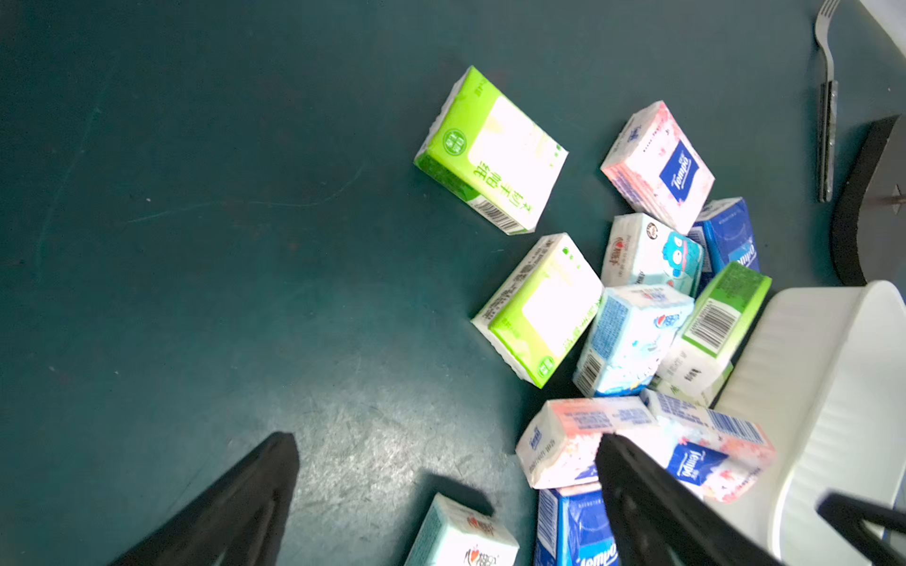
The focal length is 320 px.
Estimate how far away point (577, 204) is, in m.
0.220
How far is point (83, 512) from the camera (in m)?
0.133
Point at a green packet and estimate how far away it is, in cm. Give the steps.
Pixel: (486, 152)
Opposite edges: (440, 113), (549, 195)
Size in pixels = √((549 - 440)² + (195 - 113)²) = 136 px
Physical size ≈ 7.2 cm
Distance from the camera = focal length × physical size / size in pixels = 320 × 7.2 / 136 = 16.9 cm
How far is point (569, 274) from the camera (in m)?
0.187
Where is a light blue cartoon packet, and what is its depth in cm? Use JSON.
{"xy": [649, 256], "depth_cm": 20.9}
